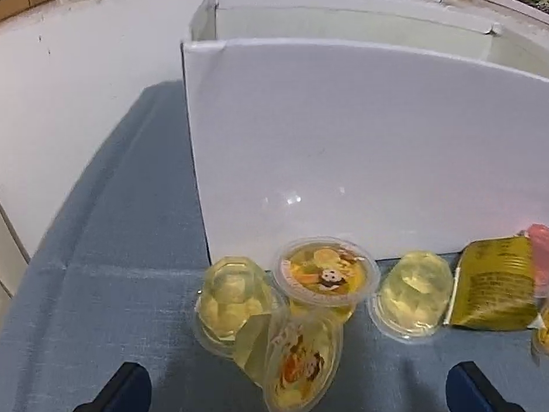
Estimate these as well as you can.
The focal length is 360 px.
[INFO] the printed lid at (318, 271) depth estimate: 0.157 meters.
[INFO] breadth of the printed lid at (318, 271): 0.048 meters.
